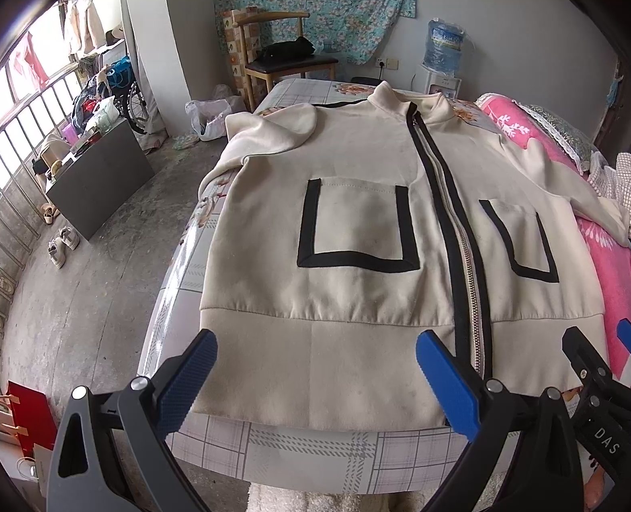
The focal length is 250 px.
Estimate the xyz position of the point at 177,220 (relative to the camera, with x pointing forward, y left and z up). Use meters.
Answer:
(0.946, 0.597, 0.158)

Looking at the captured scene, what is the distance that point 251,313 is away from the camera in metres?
0.198

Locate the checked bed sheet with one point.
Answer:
(314, 449)

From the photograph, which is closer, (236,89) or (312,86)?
(312,86)

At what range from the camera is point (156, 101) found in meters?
1.139

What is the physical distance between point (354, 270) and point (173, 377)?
17.2cm

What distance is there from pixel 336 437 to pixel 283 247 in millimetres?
181

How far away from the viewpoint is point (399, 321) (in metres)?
0.192

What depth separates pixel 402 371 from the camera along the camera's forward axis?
0.173 metres

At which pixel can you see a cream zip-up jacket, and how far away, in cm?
(354,244), 23.2 cm

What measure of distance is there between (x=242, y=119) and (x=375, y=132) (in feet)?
0.743

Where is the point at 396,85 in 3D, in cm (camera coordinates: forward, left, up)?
(149.6, -62.0, 131.6)

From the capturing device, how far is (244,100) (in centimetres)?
142.6

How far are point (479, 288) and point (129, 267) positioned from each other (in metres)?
1.131

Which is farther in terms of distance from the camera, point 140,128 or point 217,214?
point 140,128

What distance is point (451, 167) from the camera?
324 mm

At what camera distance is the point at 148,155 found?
130.0cm

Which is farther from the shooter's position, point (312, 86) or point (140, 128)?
point (140, 128)

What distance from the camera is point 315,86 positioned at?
1.753 ft
